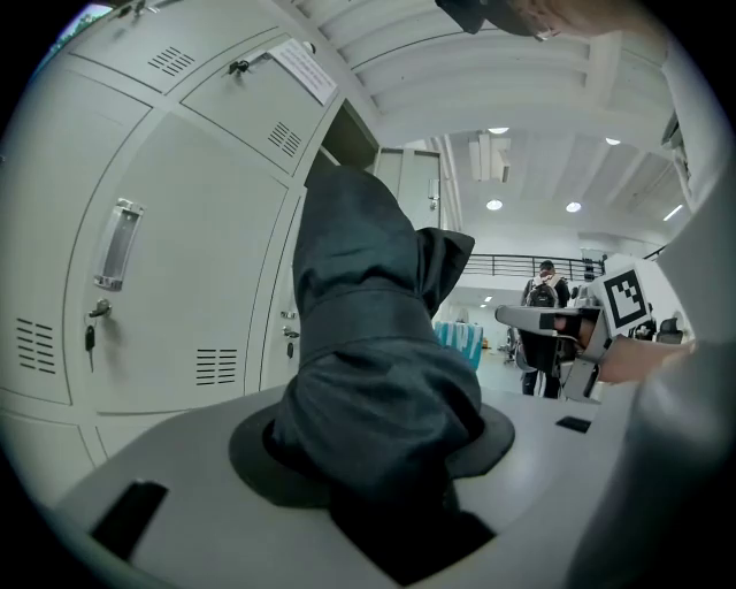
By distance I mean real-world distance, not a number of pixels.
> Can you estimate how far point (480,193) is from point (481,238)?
155.3 cm.
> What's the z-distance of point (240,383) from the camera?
24.0 cm.
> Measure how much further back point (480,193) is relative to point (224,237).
394.6 cm.
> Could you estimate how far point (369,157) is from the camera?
61.9 cm.
